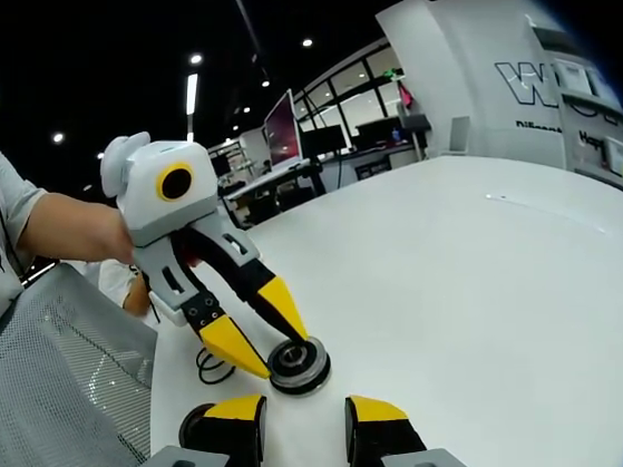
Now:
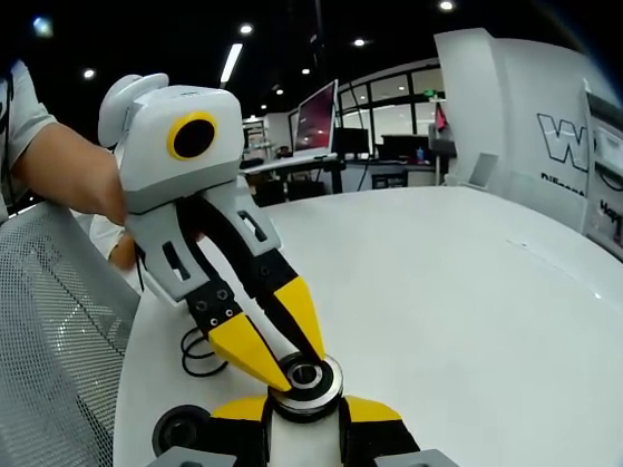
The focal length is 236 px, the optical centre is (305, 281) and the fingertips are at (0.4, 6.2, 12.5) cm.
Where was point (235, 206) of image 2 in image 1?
[220, 231]
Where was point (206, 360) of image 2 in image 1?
[218, 369]
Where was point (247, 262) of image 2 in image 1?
[235, 273]
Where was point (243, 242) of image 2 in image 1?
[230, 258]
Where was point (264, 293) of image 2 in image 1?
[252, 295]
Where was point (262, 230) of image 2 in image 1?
[243, 245]
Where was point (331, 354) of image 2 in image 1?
[315, 336]
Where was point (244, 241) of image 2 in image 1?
[231, 257]
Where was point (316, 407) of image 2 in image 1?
[304, 379]
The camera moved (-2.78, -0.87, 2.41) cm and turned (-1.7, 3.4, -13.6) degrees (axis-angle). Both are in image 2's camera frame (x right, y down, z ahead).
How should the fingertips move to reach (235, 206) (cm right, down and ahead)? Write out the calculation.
In image 1: (220, 231)
Lens distortion: too large to triangulate
Depth by eye ≈ 13.3 cm
Right of the camera ≈ -4.2 cm
Down from the camera ≈ -4.5 cm
From the fingertips = (right, down, depth) − fingertips = (-4.2, -4.5, 13.3) − (0.4, 6.2, 12.5) = (-4.6, -10.7, 0.8) cm
Between the fingers? no
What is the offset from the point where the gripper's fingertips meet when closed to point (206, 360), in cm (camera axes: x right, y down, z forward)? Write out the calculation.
In image 1: (218, 369)
Lens distortion: too large to triangulate
Depth by eye ≈ 15.8 cm
Right of the camera ≈ -7.3 cm
Down from the camera ≈ 5.9 cm
From the fingertips = (right, down, depth) − fingertips = (-7.3, 5.9, 15.8) − (0.4, 6.2, 12.5) = (-7.7, -0.3, 3.3) cm
Between the fingers? no
